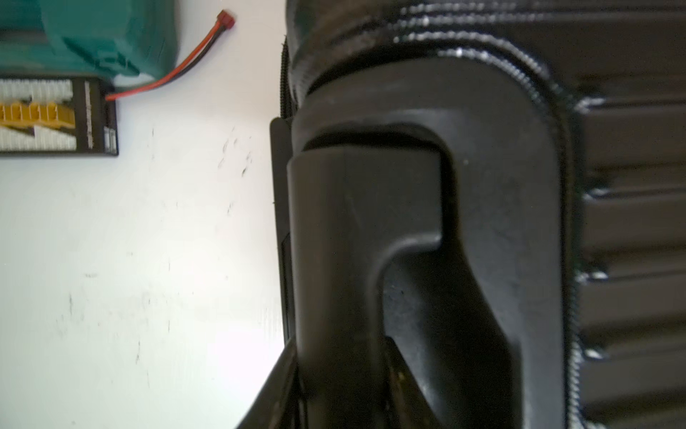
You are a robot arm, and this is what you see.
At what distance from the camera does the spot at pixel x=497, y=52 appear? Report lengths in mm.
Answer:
The depth is 58 millimetres.
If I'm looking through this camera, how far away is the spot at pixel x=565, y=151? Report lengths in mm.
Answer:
It's roughly 64 millimetres from the lens.
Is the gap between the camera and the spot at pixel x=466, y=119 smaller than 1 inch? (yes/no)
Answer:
No.
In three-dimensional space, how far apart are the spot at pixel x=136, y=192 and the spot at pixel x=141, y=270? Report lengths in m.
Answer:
That's roughly 0.075 metres.
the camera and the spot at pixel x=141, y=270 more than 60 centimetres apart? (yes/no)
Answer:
No.
